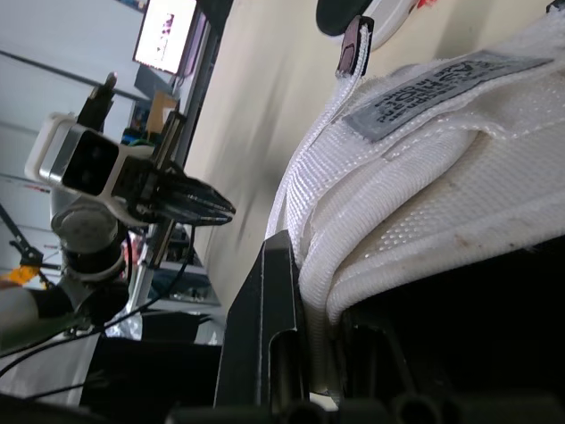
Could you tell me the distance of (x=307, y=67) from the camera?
293 millimetres

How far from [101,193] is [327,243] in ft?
0.75

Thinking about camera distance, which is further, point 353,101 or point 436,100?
point 353,101

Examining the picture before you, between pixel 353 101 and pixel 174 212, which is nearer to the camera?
pixel 353 101

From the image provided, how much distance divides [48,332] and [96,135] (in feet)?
0.88

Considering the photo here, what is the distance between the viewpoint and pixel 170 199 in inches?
9.60

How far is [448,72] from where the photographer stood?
78mm

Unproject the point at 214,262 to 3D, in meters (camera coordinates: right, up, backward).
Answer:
(-0.075, -0.057, -0.385)

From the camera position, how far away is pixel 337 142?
80 millimetres

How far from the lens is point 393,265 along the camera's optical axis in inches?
2.32

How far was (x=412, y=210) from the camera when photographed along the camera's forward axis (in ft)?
0.20

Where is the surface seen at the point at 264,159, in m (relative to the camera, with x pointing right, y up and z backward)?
(-0.017, 0.048, -0.325)

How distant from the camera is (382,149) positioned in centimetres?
6.8

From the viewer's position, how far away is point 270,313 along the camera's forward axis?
62mm

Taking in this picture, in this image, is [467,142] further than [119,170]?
No

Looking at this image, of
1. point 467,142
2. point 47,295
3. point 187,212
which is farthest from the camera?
point 47,295

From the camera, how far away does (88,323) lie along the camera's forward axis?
39.9 centimetres

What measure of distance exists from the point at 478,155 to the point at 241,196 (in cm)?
30.8

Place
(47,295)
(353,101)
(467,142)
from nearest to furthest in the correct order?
(467,142) < (353,101) < (47,295)

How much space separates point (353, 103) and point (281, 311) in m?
0.06

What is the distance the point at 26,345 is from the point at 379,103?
0.44 m

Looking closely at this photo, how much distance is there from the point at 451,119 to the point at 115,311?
44.2 cm

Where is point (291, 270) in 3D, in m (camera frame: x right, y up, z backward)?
(0.002, -0.012, -0.070)
